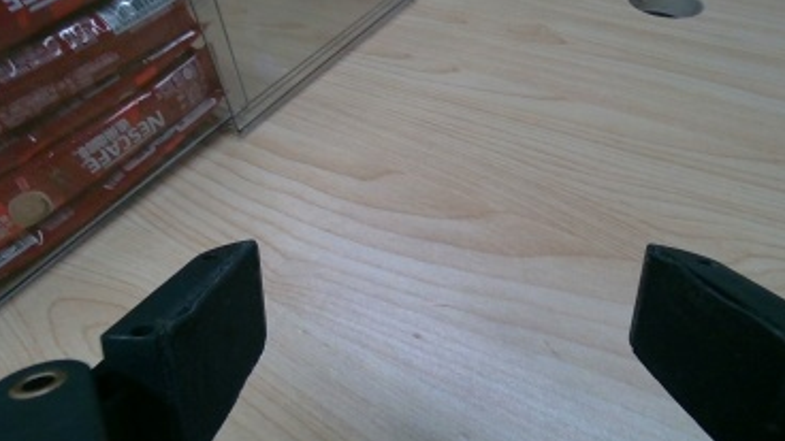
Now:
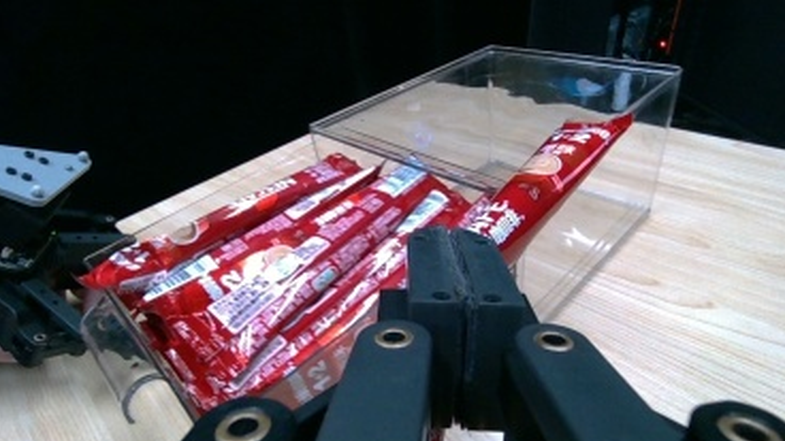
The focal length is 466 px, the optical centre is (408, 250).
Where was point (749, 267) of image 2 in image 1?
[499, 36]
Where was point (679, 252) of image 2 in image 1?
[437, 29]
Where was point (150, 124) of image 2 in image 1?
out of view
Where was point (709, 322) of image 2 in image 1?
[450, 84]
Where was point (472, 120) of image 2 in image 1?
out of view
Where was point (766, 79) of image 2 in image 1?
out of view
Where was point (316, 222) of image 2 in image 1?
out of view
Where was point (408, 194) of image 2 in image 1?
out of view
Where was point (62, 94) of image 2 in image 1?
out of view
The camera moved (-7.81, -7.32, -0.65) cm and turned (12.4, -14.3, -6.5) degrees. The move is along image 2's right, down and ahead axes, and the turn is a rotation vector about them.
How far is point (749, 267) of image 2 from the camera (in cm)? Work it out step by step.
Match in image 1: (499, 36)
Lens distortion: small
Corrected for the turn = (499, 36) rotated by (-12.4, 14.3, 6.5) degrees = (636, 154)
Parallax in x = 636 − 749 = -113 px
Pixels from centre = 636 − 408 = 228 px
Depth = (focal length × move right − pixels from centre × move ahead) ÷ parallax = (466 × (-7.81) − 228 × (-0.65)) ÷ (-113) = (-3639.46 − (-148.2)) ÷ (-113) = -3491.26 ÷ (-113) = 30.9 cm
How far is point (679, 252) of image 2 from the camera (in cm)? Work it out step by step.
Match in image 1: (437, 29)
Lens distortion: small
Corrected for the turn = (437, 29) rotated by (-12.4, 14.3, 6.5) degrees = (571, 146)
Parallax in x = 571 − 679 = -108 px
Pixels from centre = 571 − 408 = 163 px
Depth = (focal length × move right − pixels from centre × move ahead) ÷ parallax = (466 × (-7.81) − 163 × (-0.65)) ÷ (-108) = (-3639.46 − (-105.95)) ÷ (-108) = -3533.51 ÷ (-108) = 32.7 cm
